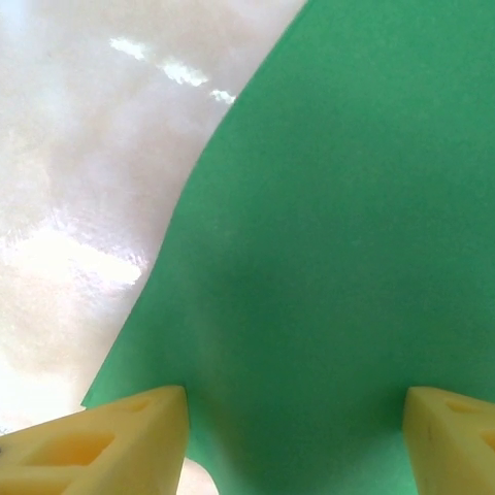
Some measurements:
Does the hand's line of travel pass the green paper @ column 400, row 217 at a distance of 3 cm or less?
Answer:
no
